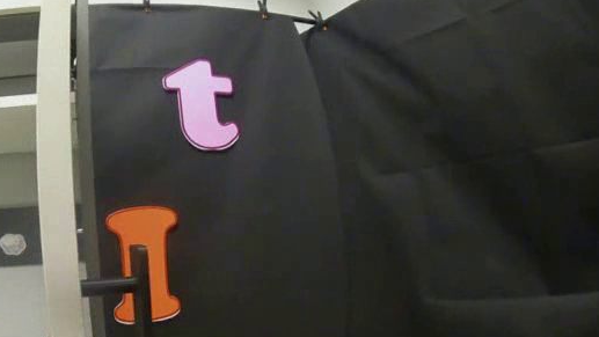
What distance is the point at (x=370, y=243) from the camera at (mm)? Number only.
328
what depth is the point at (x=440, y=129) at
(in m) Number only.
0.299
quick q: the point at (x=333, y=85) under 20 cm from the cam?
No
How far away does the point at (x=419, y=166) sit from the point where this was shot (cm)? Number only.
31.0
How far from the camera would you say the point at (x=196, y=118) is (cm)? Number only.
29.8
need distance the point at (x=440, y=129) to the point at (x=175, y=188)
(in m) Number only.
0.228
